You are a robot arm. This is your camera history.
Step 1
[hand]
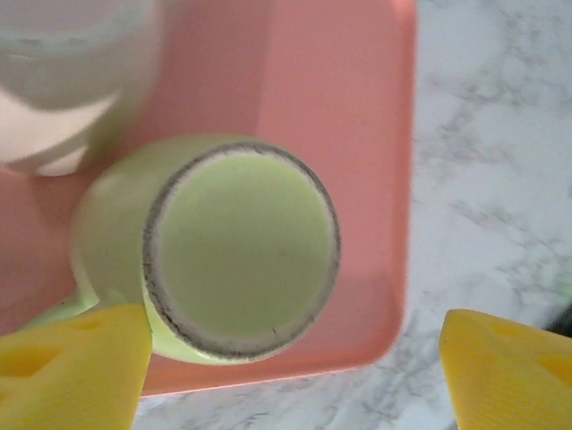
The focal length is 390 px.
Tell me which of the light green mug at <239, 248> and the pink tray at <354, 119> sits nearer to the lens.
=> The light green mug, by the look of it.
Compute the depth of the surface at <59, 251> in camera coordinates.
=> 16.8 cm.
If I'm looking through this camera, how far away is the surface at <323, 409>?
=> Around 23.8 cm.
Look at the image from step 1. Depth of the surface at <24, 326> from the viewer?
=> 15.9 cm.
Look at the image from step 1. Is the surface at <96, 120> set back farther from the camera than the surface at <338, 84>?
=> no
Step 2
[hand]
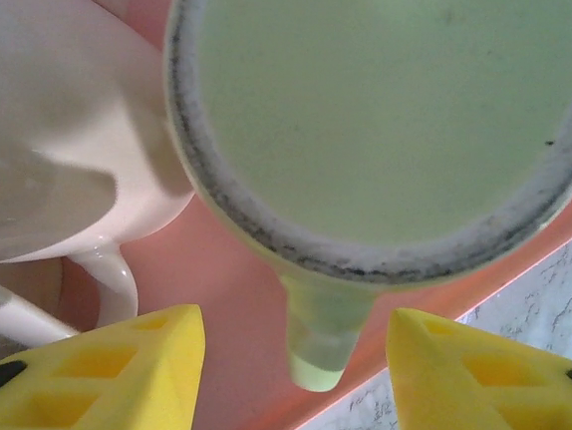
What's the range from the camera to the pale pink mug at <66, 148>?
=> 8.1 cm, roughly.
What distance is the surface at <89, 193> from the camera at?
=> Approximately 9.4 cm.
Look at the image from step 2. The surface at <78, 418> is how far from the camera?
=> Roughly 6.1 cm.
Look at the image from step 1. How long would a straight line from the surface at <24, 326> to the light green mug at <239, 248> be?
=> Straight line: 11.7 cm.
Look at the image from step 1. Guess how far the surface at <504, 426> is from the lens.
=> I'd estimate 6.9 cm.
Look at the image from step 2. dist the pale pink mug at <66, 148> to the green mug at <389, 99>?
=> It's about 6.6 cm.
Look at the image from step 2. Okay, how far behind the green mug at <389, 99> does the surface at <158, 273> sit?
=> Something like 10.5 cm.
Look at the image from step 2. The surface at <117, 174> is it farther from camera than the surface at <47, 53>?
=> yes
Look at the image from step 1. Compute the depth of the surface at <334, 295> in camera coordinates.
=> It's 24.2 cm away.
